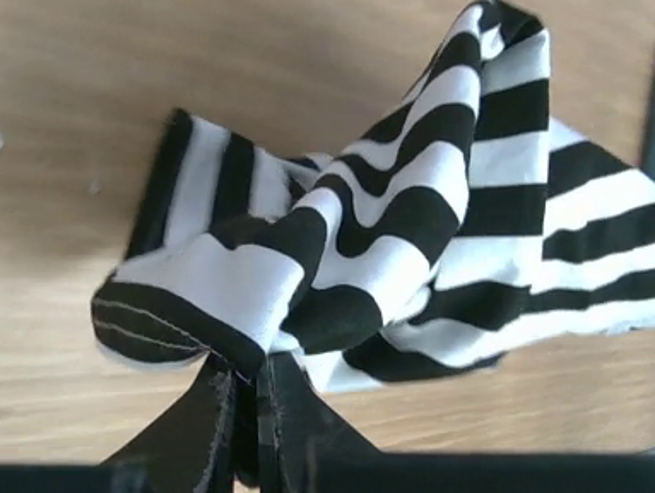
| nearer to lens (the spot at pixel (649, 69) / the spot at pixel (120, 151)) | the spot at pixel (120, 151) |
| depth margin the spot at pixel (257, 130) over the spot at pixel (12, 374) | 0.06 metres |
| the spot at pixel (81, 332) or the spot at pixel (522, 413) in front | the spot at pixel (81, 332) |
| the spot at pixel (467, 36) distance from lens | 0.22 metres |
| 3D distance between the spot at pixel (12, 374) and the spot at pixel (467, 36) | 0.22 metres |
